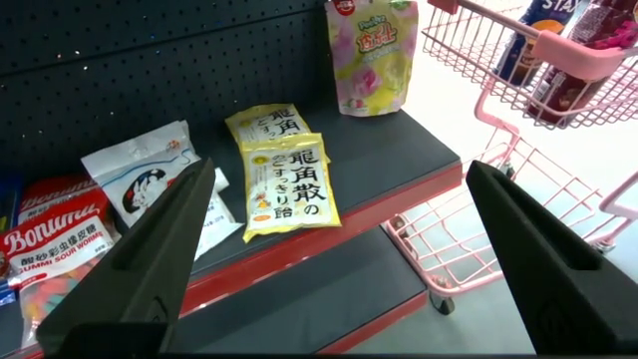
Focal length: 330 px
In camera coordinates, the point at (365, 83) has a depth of 0.583 meters.
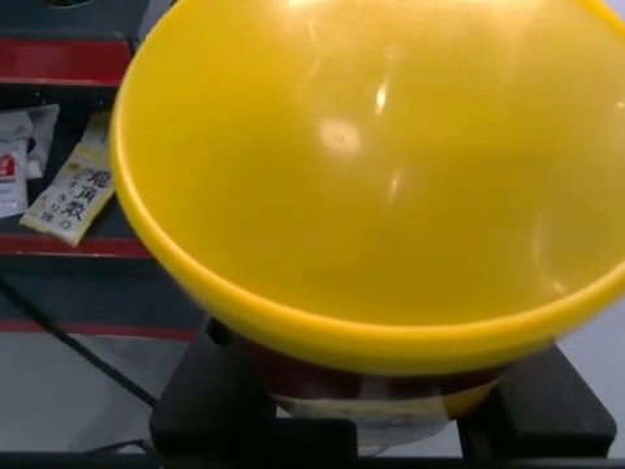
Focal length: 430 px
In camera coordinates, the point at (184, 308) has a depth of 1.105 meters.
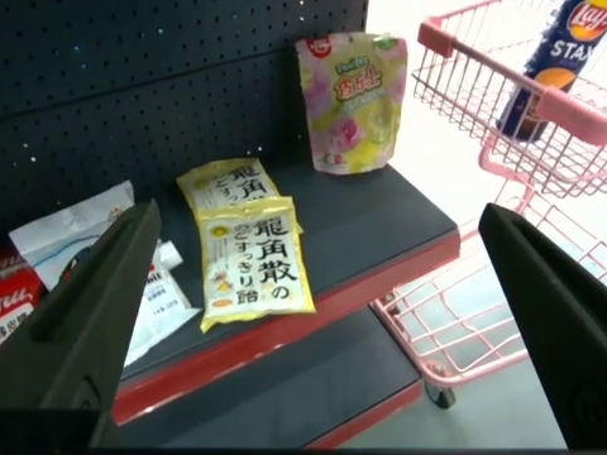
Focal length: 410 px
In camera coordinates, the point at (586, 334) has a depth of 0.082 meters.
